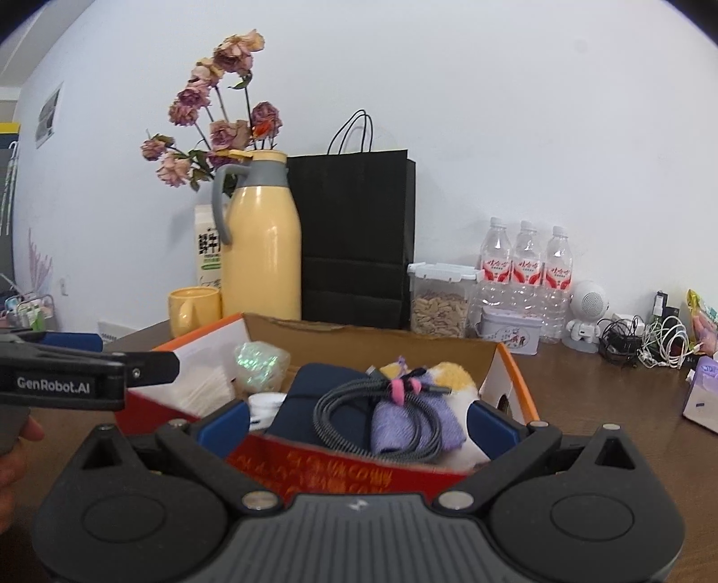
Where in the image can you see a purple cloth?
(404, 422)

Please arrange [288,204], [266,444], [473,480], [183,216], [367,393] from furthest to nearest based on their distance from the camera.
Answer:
[183,216] > [288,204] > [367,393] > [266,444] > [473,480]

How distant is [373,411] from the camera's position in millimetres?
255

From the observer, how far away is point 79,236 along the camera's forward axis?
3.350 feet

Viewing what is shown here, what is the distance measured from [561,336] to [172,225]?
40.87 inches

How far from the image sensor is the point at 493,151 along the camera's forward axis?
563mm

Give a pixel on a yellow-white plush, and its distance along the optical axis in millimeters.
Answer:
(453, 377), 290 millimeters

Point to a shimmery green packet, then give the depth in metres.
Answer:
(263, 361), 0.331 metres

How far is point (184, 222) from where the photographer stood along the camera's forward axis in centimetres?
82.1

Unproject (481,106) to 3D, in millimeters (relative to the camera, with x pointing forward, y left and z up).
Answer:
(541, -247, 442)

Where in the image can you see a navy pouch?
(310,395)

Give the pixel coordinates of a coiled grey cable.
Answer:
[355,413]

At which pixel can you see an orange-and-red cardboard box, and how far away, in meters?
(337, 469), 0.168 meters

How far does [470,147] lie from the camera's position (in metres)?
0.57

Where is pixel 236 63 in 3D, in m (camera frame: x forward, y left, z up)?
(0.382, 0.195, 0.412)

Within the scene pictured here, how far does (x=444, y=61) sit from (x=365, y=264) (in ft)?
1.59

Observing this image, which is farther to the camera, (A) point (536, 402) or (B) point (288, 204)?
(B) point (288, 204)

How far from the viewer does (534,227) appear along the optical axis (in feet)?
1.82

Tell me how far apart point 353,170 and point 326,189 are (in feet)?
0.21

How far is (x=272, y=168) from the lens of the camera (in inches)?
19.12

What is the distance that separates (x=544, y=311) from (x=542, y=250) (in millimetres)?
124

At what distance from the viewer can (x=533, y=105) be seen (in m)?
0.51

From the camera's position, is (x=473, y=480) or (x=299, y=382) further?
(x=299, y=382)
